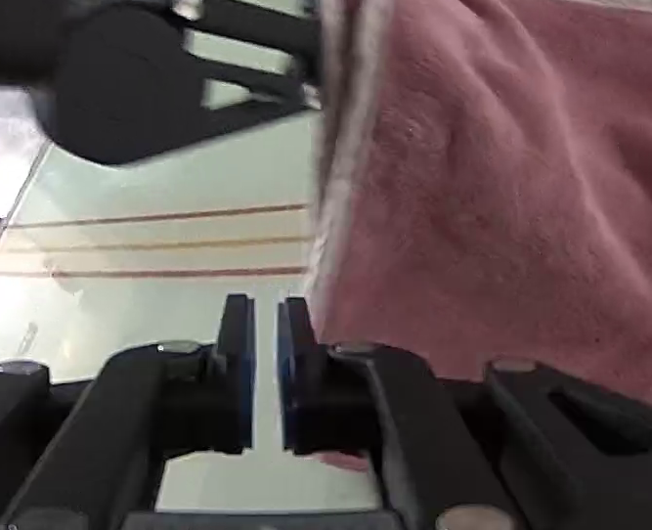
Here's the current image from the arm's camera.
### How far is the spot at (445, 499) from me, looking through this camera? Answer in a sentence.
The distance between the lens and the spot at (445, 499) is 6.4 centimeters.

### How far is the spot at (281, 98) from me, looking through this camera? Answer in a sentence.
The distance between the lens and the spot at (281, 98) is 23.2 centimeters.

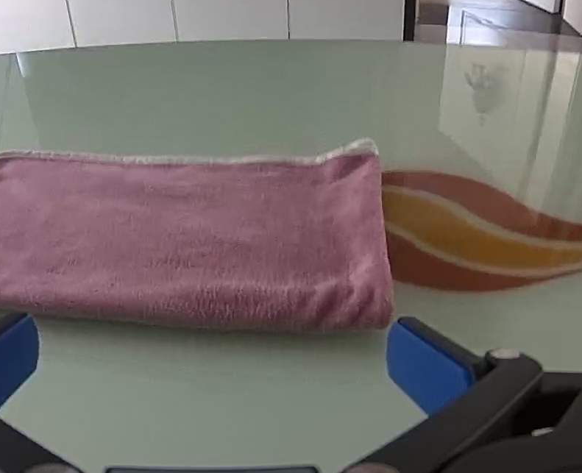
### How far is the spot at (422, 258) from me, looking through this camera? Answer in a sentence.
The distance between the lens and the spot at (422, 258) is 36.9 centimeters.

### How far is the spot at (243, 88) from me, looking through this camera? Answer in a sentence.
The distance between the lens and the spot at (243, 88) is 56.7 centimeters.

